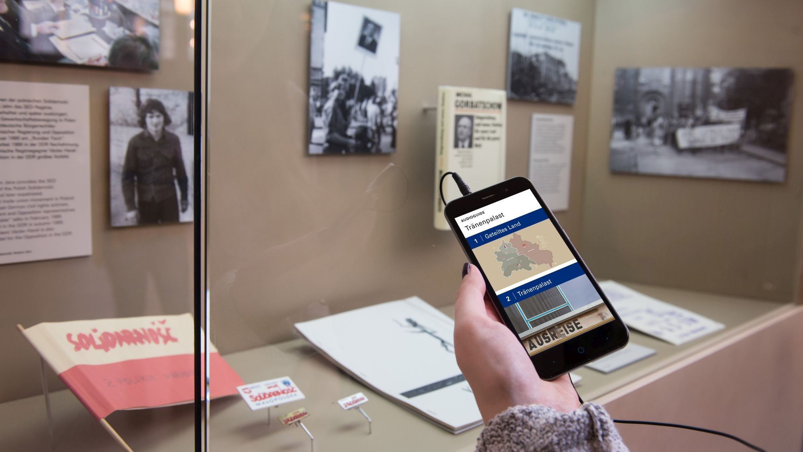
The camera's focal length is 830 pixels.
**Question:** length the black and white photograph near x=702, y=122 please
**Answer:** 0.9 feet

